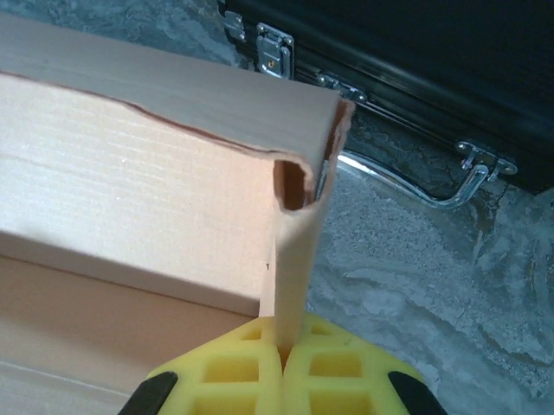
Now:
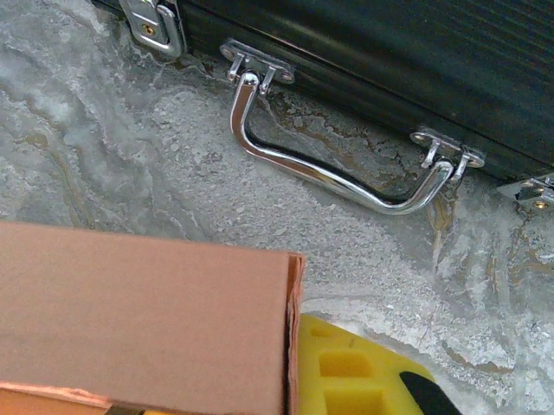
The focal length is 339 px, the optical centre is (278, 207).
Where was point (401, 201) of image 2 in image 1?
[445, 198]
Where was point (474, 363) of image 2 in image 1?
[509, 350]
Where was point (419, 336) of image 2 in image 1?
[456, 316]
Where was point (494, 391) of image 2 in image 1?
[529, 381]
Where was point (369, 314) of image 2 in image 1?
[412, 288]
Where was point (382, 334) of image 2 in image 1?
[422, 307]
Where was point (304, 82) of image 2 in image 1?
[373, 102]
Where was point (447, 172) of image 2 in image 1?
[483, 174]
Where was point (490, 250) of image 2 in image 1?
[529, 254]
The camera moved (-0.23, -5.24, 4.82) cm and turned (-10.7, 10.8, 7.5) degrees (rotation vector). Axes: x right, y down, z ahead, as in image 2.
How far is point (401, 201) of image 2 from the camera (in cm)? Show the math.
Same point in image 1: (445, 198)
Lens distortion: small
Corrected for the turn = (445, 198) rotated by (10.7, -10.8, -7.5) degrees = (368, 120)
Disparity in y = 120 - 201 = -81 px
Pixels from centre = 120 - 207 = -87 px
Depth = (focal length * move down - pixels from centre * move ahead) / disparity = (339 * (-5.24) - (-87) * 4.82) / (-81) = (-1776.36 - (-419.34)) / (-81) = -1357.02 / (-81) = 16.8 cm
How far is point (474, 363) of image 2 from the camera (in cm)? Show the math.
Same point in image 1: (509, 350)
Lens distortion: small
Corrected for the turn = (509, 350) rotated by (10.7, -10.8, -7.5) degrees = (427, 248)
Disparity in y = 248 - 363 = -115 px
Pixels from centre = 248 - 207 = 41 px
Depth = (focal length * move down - pixels from centre * move ahead) / disparity = (339 * (-5.24) - 41 * 4.82) / (-115) = (-1776.36 - 197.62) / (-115) = -1973.98 / (-115) = 17.2 cm
